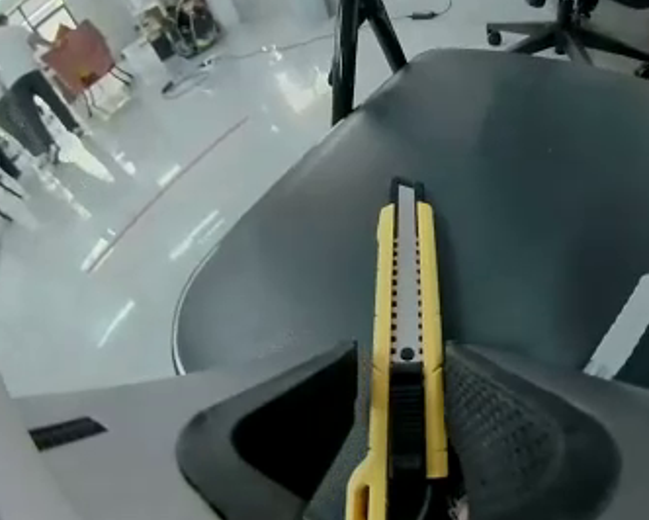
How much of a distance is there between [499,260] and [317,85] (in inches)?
49.03

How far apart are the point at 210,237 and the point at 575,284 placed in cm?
91.6

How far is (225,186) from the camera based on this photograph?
3.244ft

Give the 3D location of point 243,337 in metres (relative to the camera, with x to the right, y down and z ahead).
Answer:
(-0.041, 0.039, 0.155)

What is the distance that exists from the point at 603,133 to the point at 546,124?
41 millimetres

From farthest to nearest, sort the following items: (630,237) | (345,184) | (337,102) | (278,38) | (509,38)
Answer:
1. (278,38)
2. (509,38)
3. (337,102)
4. (345,184)
5. (630,237)

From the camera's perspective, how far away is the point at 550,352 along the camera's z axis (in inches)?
3.91

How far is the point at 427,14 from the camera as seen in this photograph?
1.128m

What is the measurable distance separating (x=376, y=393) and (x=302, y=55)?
1.695m

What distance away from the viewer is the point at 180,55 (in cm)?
223.9

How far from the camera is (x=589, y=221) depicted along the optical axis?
112 millimetres

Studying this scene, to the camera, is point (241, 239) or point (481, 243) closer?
point (481, 243)

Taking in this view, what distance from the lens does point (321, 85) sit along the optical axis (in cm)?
111.0

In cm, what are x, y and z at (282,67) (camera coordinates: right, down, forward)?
(-26.5, -98.9, 136.1)

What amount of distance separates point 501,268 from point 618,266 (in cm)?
6.0

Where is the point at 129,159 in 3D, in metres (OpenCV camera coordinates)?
(-1.110, -0.503, 1.511)

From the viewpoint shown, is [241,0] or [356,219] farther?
[241,0]

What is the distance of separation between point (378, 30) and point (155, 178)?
1.309 m

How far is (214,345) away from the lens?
0.520 feet

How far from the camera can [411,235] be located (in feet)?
0.400

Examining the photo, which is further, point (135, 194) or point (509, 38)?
point (135, 194)

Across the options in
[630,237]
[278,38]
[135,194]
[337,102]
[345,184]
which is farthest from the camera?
[278,38]

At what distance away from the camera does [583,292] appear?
10.2 cm
